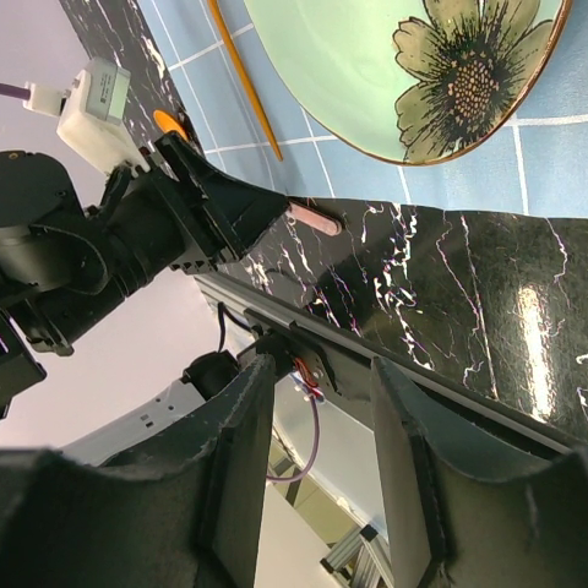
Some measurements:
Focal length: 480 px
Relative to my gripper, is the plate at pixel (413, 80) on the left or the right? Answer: Pretty sure it's right.
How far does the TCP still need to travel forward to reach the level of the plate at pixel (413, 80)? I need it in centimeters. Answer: 15.3cm ahead.
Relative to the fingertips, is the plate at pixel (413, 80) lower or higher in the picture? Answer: In the picture, the plate at pixel (413, 80) appears higher than the fingertips.
